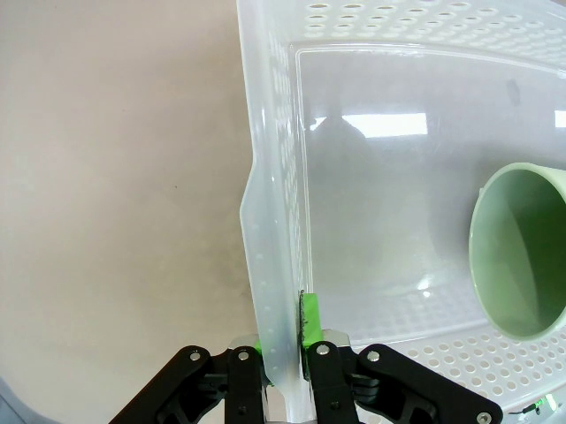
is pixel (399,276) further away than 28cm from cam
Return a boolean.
False

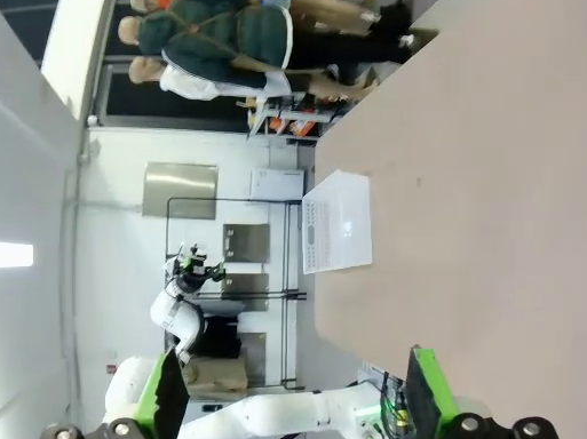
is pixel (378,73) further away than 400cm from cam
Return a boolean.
False

